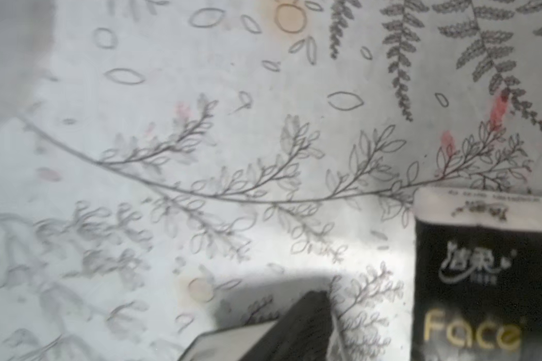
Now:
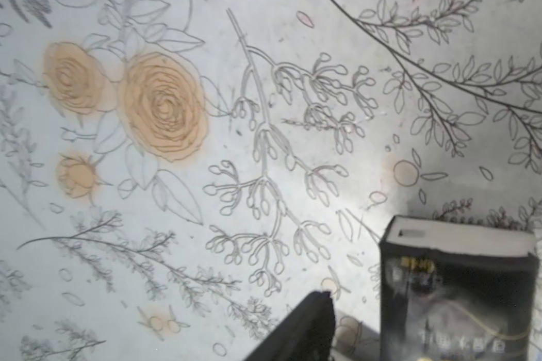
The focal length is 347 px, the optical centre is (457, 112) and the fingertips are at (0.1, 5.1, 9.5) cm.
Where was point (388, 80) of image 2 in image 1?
[153, 210]
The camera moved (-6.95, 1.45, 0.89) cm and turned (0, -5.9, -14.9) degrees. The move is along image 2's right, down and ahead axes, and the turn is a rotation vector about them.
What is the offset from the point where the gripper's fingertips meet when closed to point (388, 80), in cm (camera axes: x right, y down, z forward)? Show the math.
Same point in image 1: (153, 210)
Lens distortion: small
Corrected for the turn = (153, 210) rotated by (0, 5.9, 14.9) degrees = (198, 132)
Disparity in x = 198 - 388 = -190 px
Pixels from centre = 198 - 457 = -259 px
Depth = (focal length * move right - pixels from centre * move ahead) / disparity = (347 * (-6.95) - (-259) * 0.89) / (-190) = (-2411.65 - (-230.51)) / (-190) = -2181.14 / (-190) = 11.5 cm
Right of the camera = (x - centre x) * depth / focal length = (388 - 457) * 11.5 / 347 = -2.3 cm
Down from the camera = (y - centre y) * depth / focal length = (80 - 112) * 11.5 / 347 = -1.1 cm
Offset = (right, down, depth) - fingertips = (-2.3, -1.1, 11.5) - (0.1, 5.1, 9.5) = (-2.4, -6.2, 2.0) cm
If I closed now, would that point be between the fingertips? no
